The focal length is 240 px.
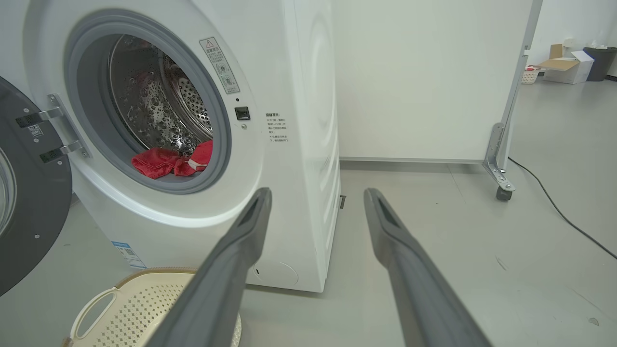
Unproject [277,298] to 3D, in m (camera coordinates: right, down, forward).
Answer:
(-0.074, 0.265, 0.574)

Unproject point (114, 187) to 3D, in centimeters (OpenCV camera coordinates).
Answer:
(-42.8, -0.4, 51.4)

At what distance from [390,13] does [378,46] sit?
8.8cm

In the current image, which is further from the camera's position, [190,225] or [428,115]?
[428,115]

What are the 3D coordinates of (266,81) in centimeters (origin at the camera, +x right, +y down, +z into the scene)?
(-5.5, -14.6, 31.5)

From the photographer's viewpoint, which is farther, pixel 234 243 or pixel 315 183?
pixel 315 183

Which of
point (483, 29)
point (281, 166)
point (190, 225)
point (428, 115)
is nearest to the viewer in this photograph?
point (281, 166)

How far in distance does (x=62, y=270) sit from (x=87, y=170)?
0.492 m

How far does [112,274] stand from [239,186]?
1.923 ft

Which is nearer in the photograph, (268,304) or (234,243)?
(234,243)

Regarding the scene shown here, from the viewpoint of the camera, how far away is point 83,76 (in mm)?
404

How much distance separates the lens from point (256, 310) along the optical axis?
55.2 centimetres

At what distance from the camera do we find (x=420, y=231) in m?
0.708

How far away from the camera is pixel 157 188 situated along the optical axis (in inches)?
18.99

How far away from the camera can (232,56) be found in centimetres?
31.2

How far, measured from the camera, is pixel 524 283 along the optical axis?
52.4 centimetres

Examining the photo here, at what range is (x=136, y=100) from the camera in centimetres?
53.2

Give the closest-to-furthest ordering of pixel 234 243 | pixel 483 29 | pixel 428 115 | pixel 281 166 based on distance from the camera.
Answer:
pixel 234 243
pixel 281 166
pixel 483 29
pixel 428 115

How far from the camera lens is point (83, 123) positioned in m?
0.438

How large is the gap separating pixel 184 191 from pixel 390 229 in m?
0.473

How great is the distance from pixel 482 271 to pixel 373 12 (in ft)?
2.542

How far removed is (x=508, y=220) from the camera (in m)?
0.699

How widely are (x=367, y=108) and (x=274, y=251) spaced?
0.618 metres
